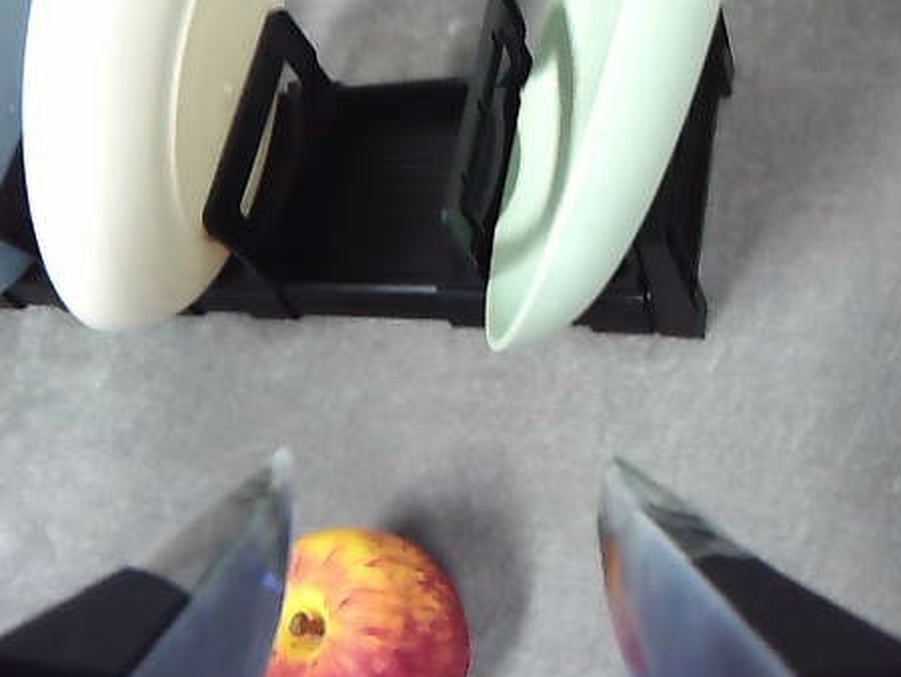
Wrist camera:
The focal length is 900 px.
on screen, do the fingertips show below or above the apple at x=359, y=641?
Above.
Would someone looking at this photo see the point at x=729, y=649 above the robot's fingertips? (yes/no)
No.
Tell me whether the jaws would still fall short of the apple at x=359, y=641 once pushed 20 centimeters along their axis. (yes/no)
No.
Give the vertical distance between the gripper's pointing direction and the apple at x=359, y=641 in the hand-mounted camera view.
Down 11.6 centimeters.
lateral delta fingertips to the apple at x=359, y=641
Left 2.6 centimeters.
